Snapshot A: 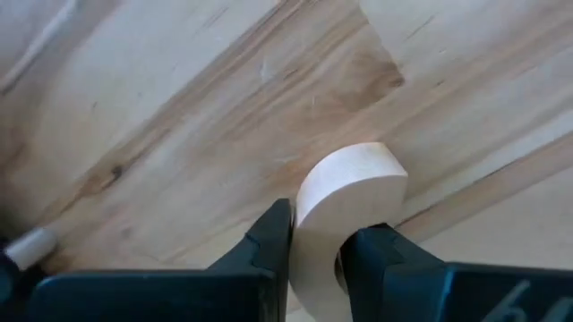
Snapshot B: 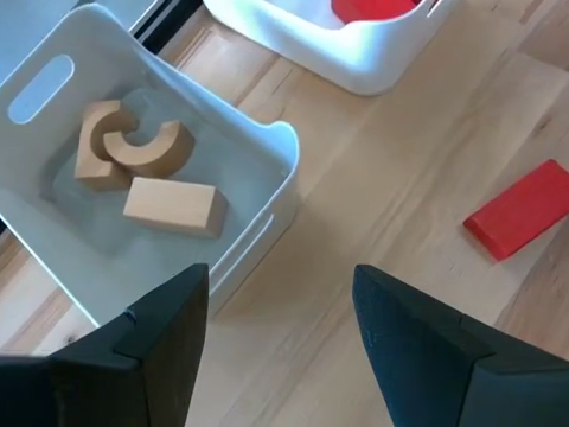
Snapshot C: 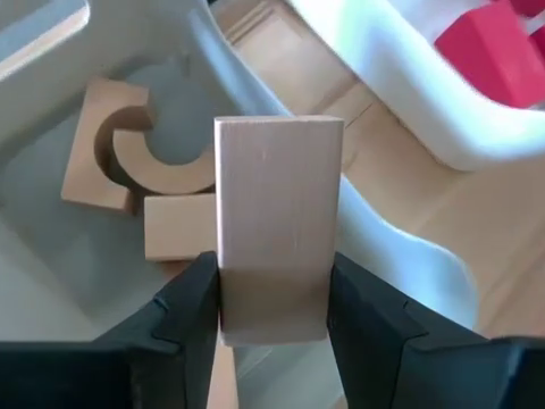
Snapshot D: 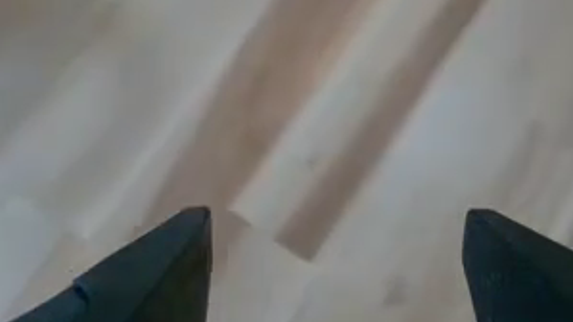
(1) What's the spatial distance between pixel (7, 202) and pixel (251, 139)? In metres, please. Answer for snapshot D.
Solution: ~0.118 meters
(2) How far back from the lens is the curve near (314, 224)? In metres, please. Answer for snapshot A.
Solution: ~0.083 meters
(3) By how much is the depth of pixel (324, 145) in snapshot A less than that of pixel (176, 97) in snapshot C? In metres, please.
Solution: 0.100 meters
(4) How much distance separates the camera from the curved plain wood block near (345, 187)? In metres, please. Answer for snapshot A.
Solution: ~0.080 meters
